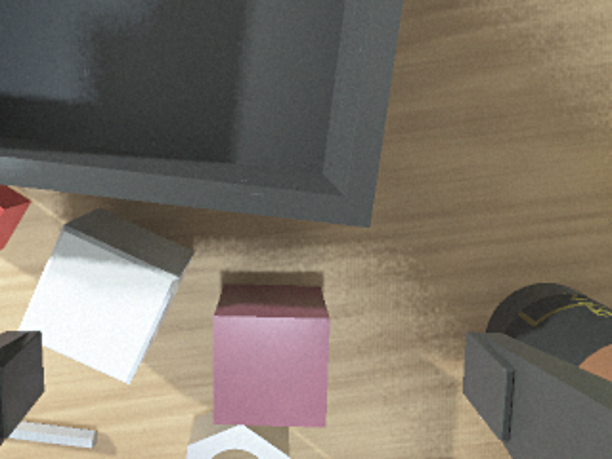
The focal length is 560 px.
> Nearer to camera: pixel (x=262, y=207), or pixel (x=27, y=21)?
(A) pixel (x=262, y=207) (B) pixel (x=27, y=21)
(A) pixel (x=262, y=207)
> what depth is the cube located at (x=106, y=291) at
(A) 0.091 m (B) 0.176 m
(B) 0.176 m
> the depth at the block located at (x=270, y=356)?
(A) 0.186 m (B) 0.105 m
(A) 0.186 m
